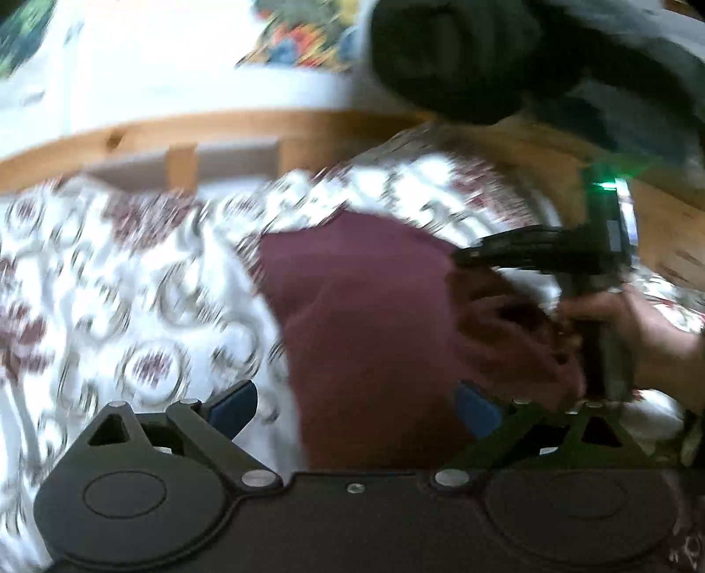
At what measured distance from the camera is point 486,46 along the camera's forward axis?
30.4 cm

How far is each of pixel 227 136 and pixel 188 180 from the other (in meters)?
0.092

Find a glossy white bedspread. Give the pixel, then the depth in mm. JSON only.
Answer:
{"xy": [132, 309], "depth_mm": 275}

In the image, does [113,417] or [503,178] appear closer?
[113,417]

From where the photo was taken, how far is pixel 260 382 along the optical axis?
243 mm

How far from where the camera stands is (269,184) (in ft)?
1.633

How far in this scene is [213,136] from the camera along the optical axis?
431 millimetres

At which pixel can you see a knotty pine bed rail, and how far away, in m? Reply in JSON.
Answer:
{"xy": [220, 132], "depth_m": 0.434}

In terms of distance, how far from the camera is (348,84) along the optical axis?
57.1 cm

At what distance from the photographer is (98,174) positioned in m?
0.357

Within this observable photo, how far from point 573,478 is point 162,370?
10.54 inches

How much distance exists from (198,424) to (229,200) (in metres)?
0.441

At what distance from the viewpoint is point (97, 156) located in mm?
334

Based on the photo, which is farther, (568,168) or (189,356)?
(568,168)

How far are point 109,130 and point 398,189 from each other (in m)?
0.449

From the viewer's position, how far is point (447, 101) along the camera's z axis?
38.4 cm

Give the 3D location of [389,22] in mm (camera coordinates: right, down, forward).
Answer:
(40, -365, 311)

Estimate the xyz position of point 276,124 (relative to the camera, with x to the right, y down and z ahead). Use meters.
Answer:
(-0.135, -0.298, 0.477)

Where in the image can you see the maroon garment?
(366, 318)

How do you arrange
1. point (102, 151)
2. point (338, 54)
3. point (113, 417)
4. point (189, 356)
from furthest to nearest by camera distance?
point (338, 54), point (102, 151), point (189, 356), point (113, 417)
